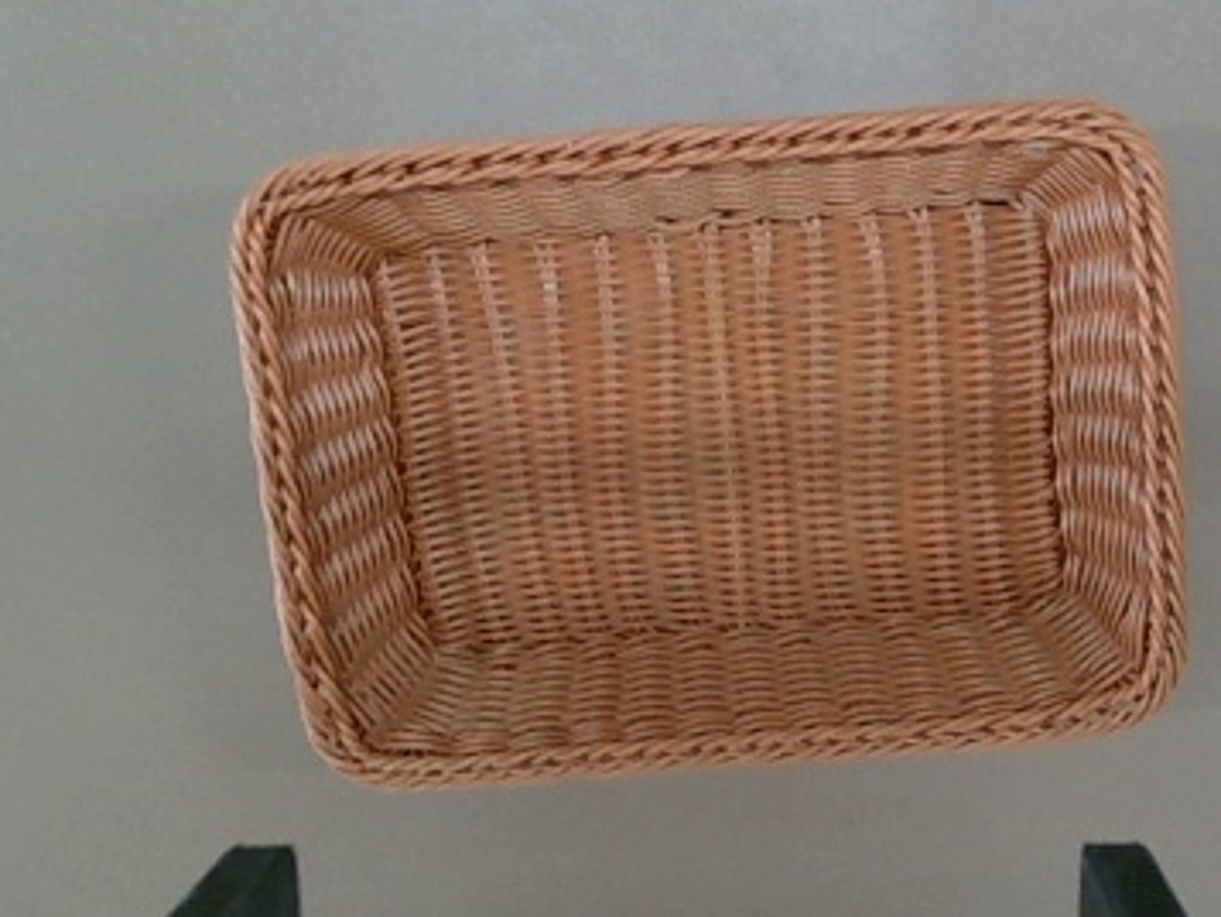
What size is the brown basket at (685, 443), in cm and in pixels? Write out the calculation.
Real span: about 33.9 cm
Edges: (265, 478), (1175, 411)
Span in the image = sqrt((1175 - 265)^2 + (478 - 411)^2) = 912 px
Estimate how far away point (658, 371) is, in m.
0.545
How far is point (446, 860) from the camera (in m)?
0.579
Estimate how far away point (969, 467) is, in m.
0.553
